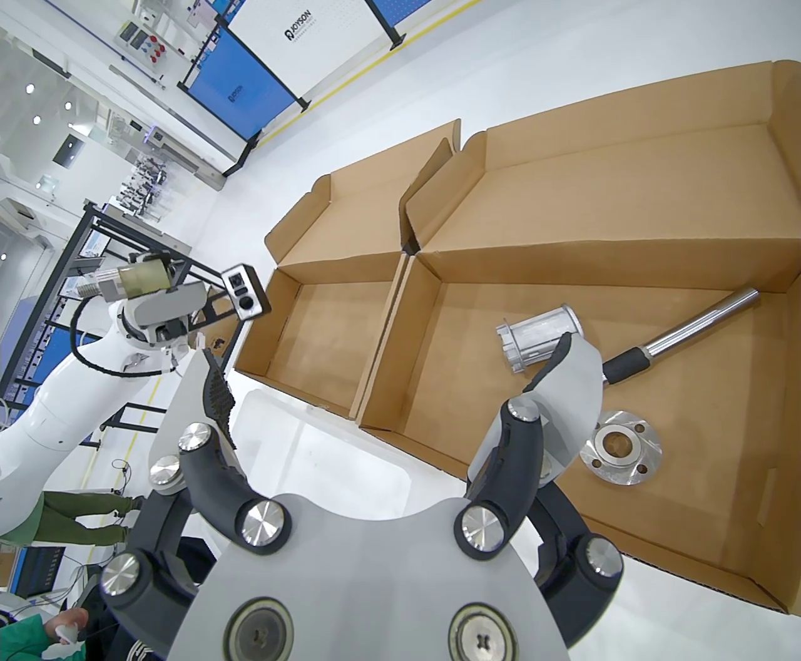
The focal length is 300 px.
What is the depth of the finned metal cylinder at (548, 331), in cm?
24.9
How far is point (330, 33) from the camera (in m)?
2.54
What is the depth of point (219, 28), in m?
2.67
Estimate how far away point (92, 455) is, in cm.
340.8
